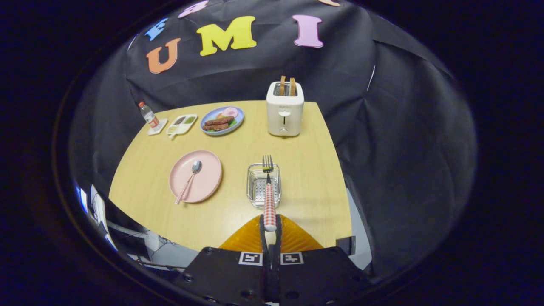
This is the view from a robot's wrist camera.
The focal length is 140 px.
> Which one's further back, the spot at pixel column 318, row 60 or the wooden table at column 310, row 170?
That's the spot at pixel column 318, row 60.
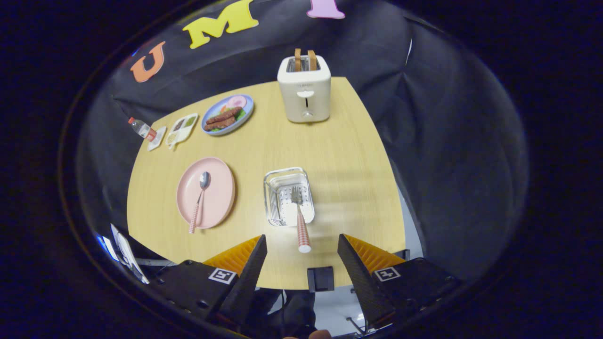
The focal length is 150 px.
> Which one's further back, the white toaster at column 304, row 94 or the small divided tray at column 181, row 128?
That's the small divided tray.
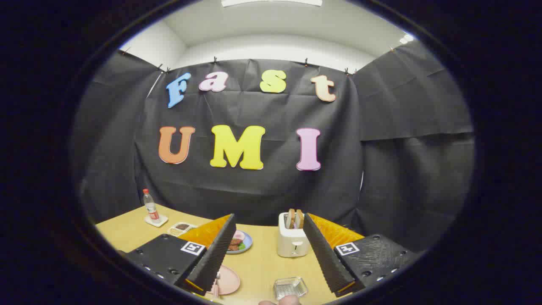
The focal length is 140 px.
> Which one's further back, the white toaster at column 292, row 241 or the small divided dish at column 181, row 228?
That's the small divided dish.
